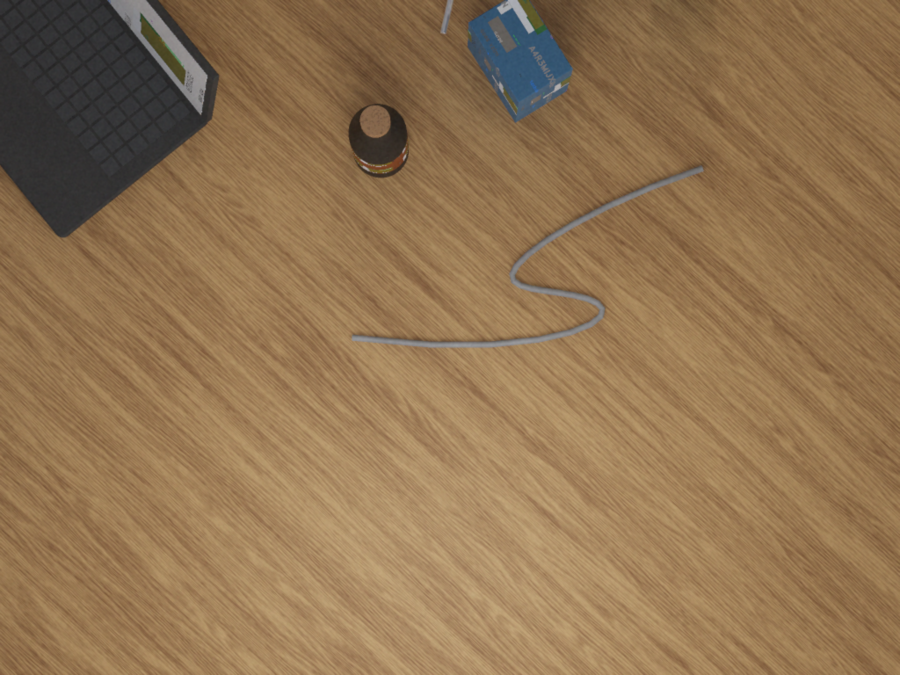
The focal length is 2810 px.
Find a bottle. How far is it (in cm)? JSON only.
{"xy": [379, 140], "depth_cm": 281.3}
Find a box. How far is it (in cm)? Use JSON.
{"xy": [518, 56], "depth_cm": 285.8}
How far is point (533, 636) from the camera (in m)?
2.98
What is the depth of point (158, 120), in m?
3.00
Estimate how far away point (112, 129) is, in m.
3.00
